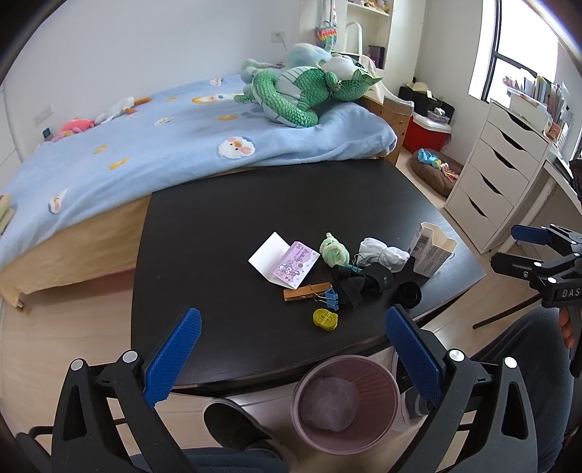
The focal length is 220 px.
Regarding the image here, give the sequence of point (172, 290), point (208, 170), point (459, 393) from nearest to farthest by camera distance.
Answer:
point (459, 393)
point (172, 290)
point (208, 170)

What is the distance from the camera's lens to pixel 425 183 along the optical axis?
3.816ft

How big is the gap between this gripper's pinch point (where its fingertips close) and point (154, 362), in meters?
0.085

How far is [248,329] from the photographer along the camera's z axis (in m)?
0.250

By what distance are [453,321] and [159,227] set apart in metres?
0.923

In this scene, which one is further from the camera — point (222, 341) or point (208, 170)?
point (208, 170)

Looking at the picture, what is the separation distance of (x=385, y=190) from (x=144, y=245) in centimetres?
47.6

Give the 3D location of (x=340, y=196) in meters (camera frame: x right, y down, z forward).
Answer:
(0.089, -0.095, 0.413)

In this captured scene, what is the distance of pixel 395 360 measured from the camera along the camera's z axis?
0.543m

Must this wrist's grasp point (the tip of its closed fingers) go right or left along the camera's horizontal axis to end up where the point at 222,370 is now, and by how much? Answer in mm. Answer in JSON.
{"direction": "left", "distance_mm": 79}

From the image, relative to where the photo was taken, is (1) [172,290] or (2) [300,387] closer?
(1) [172,290]

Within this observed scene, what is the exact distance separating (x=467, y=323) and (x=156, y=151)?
115.5 cm

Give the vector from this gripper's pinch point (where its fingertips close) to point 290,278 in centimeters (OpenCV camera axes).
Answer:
(-0.4, 0.4, 14.3)

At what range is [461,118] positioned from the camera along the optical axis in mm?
1099

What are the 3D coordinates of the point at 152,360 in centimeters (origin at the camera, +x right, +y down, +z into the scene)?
(-5.3, 4.3, 6.4)

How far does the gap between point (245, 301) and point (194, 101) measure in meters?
1.014

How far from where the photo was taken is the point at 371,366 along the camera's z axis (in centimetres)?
38.2

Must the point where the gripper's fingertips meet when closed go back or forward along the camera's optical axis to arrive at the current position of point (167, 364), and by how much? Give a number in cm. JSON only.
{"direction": "back", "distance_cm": 5.9}

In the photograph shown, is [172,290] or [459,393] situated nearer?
[459,393]

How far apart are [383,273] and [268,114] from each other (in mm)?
473

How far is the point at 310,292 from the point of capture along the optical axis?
0.271 meters

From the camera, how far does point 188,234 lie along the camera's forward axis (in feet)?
1.115

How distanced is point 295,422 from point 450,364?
1.182ft

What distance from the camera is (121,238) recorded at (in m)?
0.465

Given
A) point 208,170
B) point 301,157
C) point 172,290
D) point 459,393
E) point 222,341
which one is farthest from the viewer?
point 301,157

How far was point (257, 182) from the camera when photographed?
17.07 inches

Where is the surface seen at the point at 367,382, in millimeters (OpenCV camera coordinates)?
(172, 316, 434)
